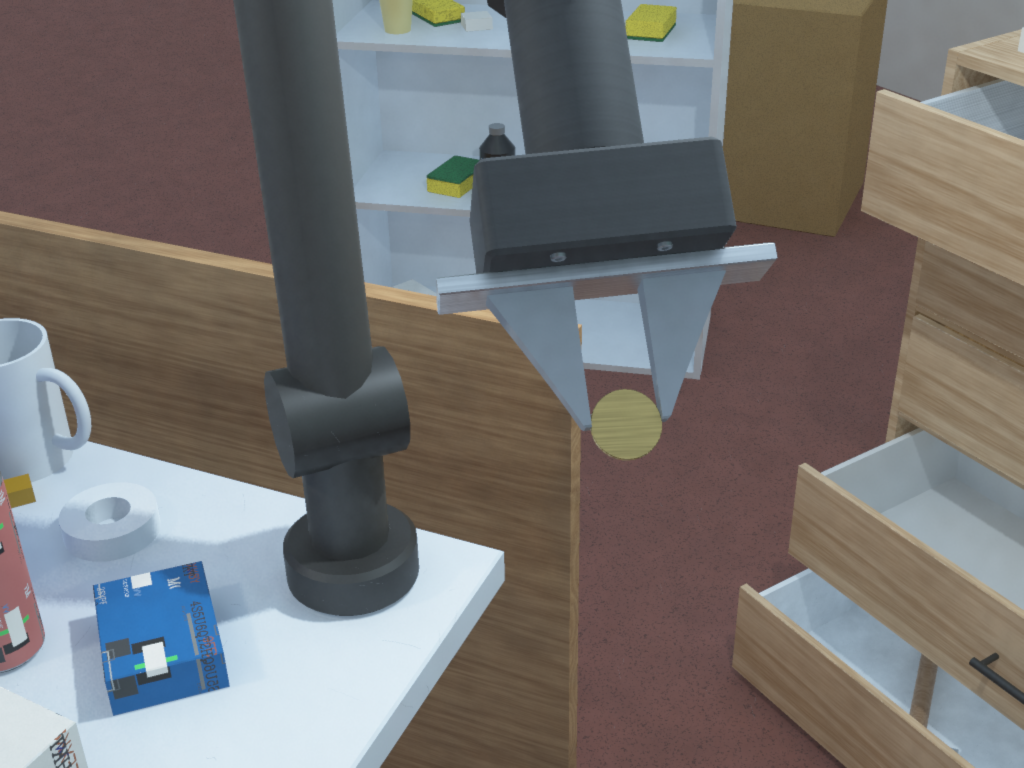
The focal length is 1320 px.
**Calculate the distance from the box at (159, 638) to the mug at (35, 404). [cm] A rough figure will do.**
26 cm

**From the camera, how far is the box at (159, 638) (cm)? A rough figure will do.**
82 cm

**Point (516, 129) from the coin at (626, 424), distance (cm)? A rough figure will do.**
228 cm

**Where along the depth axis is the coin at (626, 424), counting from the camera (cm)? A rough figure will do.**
42 cm

